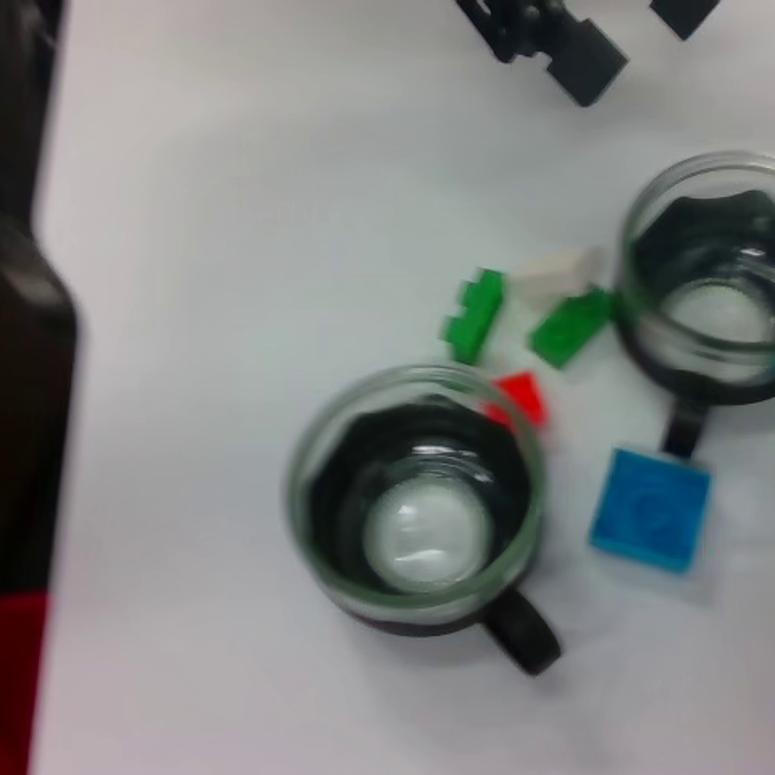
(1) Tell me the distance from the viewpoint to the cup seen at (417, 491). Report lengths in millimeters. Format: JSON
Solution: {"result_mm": 331}
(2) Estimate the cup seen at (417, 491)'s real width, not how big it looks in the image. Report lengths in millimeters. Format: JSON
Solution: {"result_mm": 70}
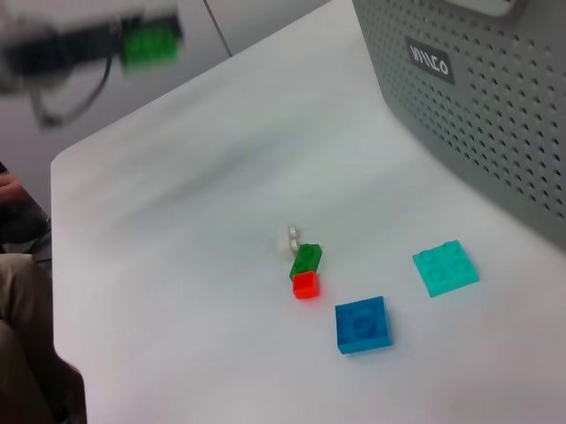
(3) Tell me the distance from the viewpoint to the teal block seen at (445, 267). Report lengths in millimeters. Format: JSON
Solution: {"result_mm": 346}
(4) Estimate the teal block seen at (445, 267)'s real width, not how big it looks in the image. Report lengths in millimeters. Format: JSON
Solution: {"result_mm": 32}
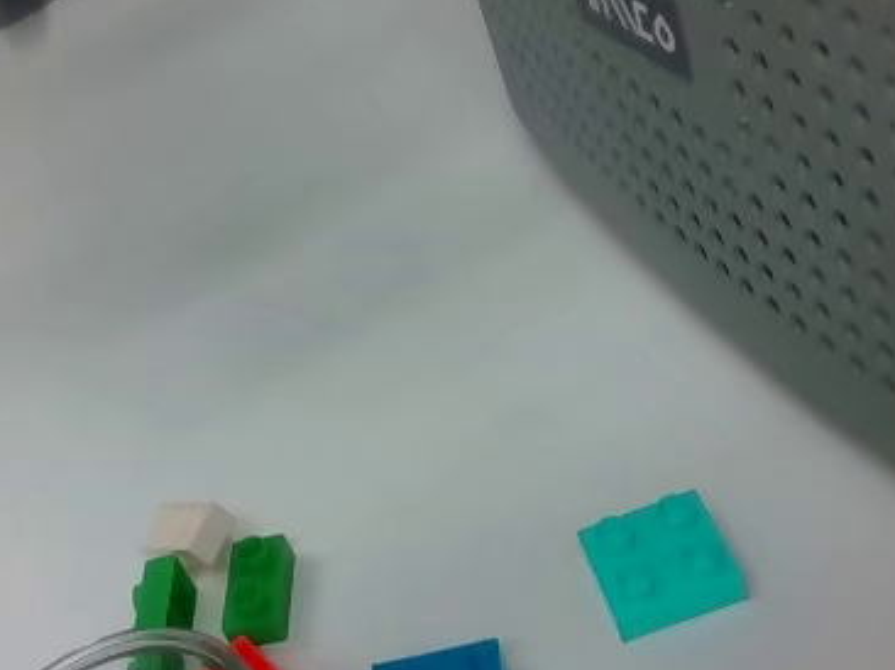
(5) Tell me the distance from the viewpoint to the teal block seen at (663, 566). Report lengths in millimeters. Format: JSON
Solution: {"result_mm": 360}
